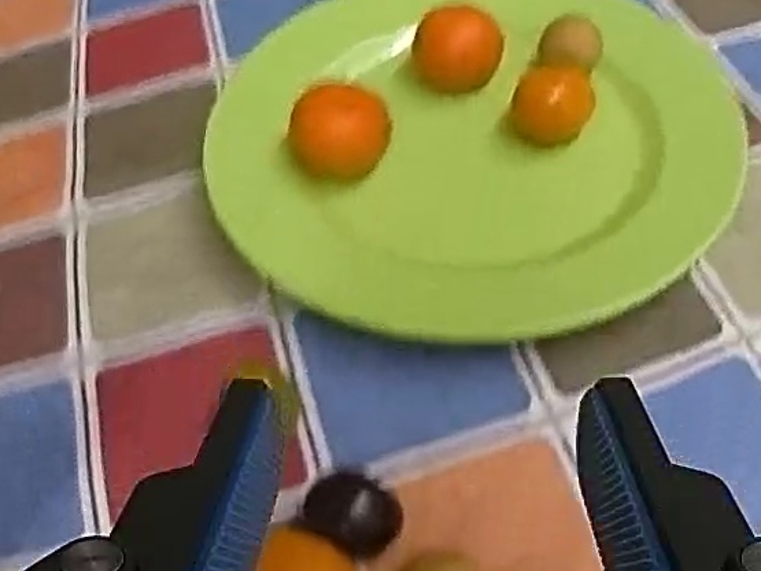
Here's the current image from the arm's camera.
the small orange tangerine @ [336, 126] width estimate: 4 cm.
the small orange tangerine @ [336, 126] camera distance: 33 cm.
